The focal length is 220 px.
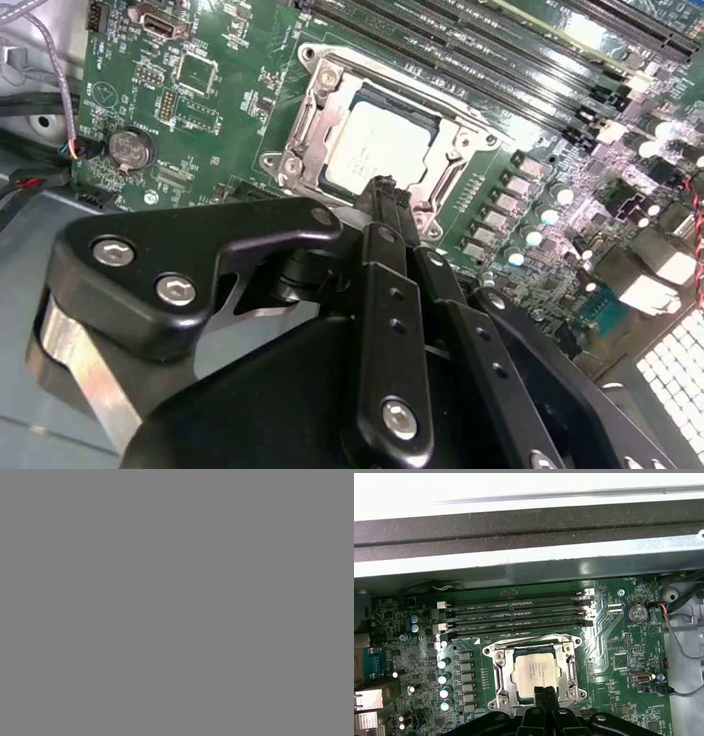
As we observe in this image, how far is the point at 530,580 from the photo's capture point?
20.4 cm

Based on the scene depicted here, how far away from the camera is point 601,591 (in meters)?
0.230

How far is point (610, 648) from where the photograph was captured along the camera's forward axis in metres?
0.229

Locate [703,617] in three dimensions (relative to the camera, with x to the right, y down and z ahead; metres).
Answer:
(0.204, 0.011, 0.249)

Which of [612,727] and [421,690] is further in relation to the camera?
[421,690]

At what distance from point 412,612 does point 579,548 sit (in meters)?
0.196

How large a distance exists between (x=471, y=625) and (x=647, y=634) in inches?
7.36

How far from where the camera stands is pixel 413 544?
0.073 metres

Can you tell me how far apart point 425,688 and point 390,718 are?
1.62 inches

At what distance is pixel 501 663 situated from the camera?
0.218 m

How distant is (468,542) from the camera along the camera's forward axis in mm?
74

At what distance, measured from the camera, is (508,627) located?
0.220 metres

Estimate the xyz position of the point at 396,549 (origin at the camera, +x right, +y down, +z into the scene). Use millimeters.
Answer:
(-45, -20, 73)

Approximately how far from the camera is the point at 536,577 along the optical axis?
192 millimetres

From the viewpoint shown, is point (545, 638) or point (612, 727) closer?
point (612, 727)

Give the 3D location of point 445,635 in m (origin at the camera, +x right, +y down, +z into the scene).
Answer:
(-0.077, 0.026, 0.201)

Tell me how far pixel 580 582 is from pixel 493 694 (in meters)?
0.146

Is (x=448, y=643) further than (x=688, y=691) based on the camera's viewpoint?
No

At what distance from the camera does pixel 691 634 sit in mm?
250

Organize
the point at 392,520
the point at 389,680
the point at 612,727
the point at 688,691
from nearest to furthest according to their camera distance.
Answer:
1. the point at 392,520
2. the point at 612,727
3. the point at 389,680
4. the point at 688,691

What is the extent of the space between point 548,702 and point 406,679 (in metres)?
0.161

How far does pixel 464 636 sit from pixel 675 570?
0.225 meters

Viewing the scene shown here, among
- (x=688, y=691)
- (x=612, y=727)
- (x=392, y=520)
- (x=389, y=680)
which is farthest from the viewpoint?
(x=688, y=691)
